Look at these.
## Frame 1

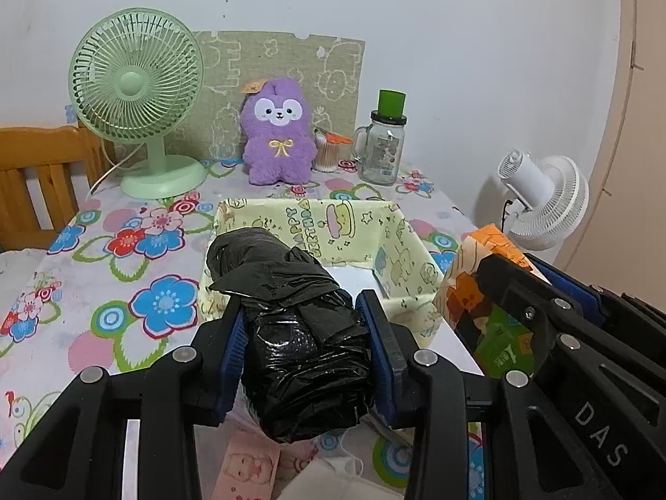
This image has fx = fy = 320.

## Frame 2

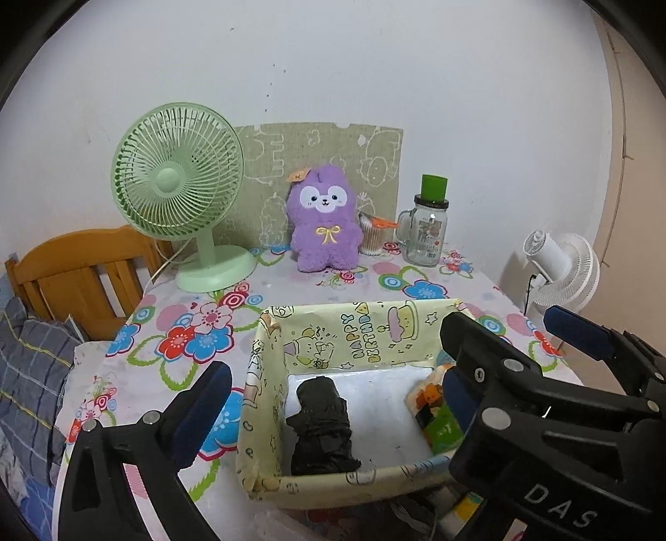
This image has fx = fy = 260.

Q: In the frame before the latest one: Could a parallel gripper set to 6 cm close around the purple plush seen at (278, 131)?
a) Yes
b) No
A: b
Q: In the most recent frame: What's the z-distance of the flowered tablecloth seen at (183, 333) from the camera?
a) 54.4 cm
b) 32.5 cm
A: b
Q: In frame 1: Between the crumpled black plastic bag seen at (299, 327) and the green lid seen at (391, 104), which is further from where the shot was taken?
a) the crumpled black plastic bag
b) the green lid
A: b
